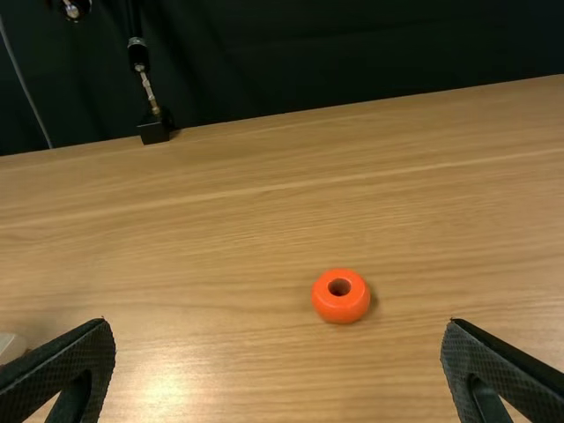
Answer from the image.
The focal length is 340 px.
Prompt: What's the distance from my viewpoint to point (441, 115)?
A. 0.50 m B. 0.26 m
Response: A

Prompt: What's the length of the vector from point (330, 187) to point (489, 20)?
A. 1.74 m B. 0.24 m C. 0.47 m D. 0.90 m
Response: C

Prompt: Which is nearer to us in this shot, point (505, 328) or point (330, 187)?
A. point (505, 328) B. point (330, 187)
Response: A

Prompt: If you measured straight from point (441, 115) to point (511, 19) with a ruler, what would you get?
A. 0.26 m B. 0.45 m C. 1.33 m D. 0.77 m
Response: A

Prompt: For my depth test, please say which of point (139, 258) and point (511, 19) is the farther object.
A. point (511, 19) B. point (139, 258)
Response: A

Prompt: So how far away from us is point (489, 20) in this picture?
A. 0.27 m B. 0.13 m C. 0.58 m D. 0.06 m
Response: C

Prompt: how far away is point (309, 401) from the camera in this shot
A. 0.14 m B. 0.09 m C. 0.21 m D. 0.06 m
Response: C

Prompt: What's the spatial distance between point (309, 401) and point (139, 258)?
A. 0.48 m B. 0.22 m
Response: B

